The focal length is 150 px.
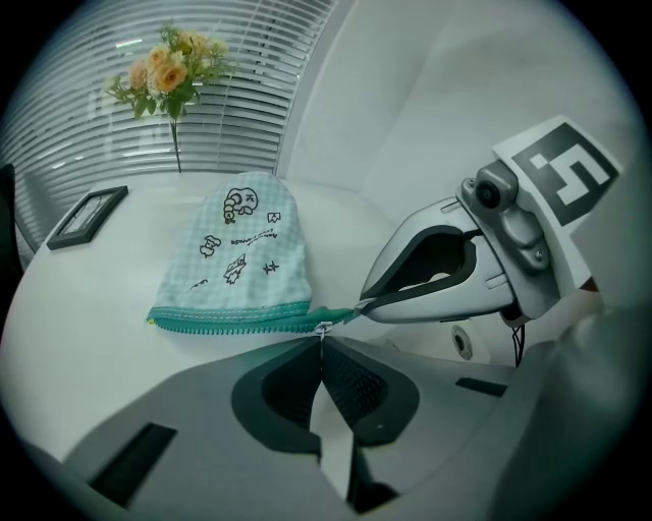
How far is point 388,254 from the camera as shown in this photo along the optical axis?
118 mm

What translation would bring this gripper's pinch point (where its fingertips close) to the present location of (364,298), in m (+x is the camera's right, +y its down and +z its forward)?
(0.023, -0.023, 0.009)

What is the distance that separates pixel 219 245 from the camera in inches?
5.58

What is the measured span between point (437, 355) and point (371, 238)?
247mm

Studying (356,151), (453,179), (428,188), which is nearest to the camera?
(453,179)

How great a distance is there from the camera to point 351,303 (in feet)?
0.60

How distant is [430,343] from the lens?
7.23 inches

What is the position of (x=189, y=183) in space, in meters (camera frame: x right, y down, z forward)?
(-0.283, -0.163, 0.240)

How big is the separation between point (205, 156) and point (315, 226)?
0.34 m

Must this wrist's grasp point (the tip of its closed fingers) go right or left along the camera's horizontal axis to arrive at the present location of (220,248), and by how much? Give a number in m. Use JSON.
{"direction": "left", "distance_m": 0.116}

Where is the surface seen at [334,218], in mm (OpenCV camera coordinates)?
(21, -93, 324)

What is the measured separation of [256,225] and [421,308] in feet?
0.56

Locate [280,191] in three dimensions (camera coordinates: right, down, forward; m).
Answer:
(-0.055, -0.087, 0.178)

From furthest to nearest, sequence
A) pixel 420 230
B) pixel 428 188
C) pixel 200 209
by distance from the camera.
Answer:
pixel 428 188 → pixel 200 209 → pixel 420 230

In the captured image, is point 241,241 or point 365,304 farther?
point 241,241

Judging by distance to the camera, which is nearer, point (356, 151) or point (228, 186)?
point (228, 186)

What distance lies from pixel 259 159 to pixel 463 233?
46.2cm

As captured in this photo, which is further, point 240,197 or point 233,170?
point 233,170

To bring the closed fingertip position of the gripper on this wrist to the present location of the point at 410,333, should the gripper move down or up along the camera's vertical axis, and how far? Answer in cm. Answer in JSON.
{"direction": "down", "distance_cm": 4.6}

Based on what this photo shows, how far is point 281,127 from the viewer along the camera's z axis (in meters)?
0.31

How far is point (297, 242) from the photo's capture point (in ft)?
0.54

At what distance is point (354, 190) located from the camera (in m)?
0.52

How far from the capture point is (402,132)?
0.35 meters

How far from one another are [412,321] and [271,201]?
7.24 inches

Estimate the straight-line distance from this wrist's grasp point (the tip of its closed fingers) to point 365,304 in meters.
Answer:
0.03

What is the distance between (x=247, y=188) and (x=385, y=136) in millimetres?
491

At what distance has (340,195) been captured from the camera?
0.45m
